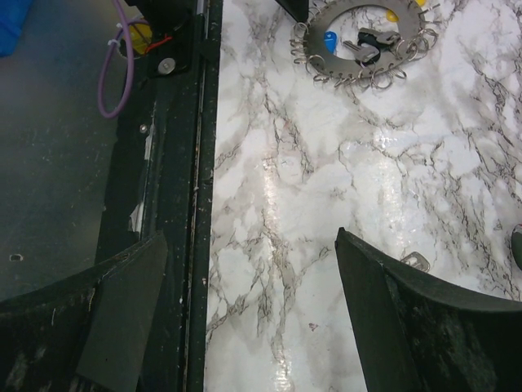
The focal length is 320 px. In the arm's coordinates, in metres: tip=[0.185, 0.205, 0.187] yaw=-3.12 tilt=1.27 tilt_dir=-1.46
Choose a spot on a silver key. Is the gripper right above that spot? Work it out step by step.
Silver key: pixel (364, 53)
Going straight down, the gripper lands at: (307, 284)
Gap right in the image ≈ 0.084 m
Gap up in the image ≈ 0.255 m
Image right, in the arm's axes = (cos(yaw), sin(yaw)) = (cos(-3.12), sin(-3.12)) = (-1.000, -0.022)
Image up, in the arm's axes = (-sin(yaw), cos(yaw)) = (0.022, -1.000)
Move = gap right · image right + gap up · image up = 0.084 · (-1.000, -0.022) + 0.255 · (0.022, -1.000) = (-0.078, -0.257) m
New position = tip + move = (0.185, 0.205) + (-0.078, -0.257) = (0.107, -0.052) m
Distance to move = √((-0.078)² + (-0.257)²) = 0.269 m
Lined up (within 0.02 m)? 0.269 ≥ 0.02, so no
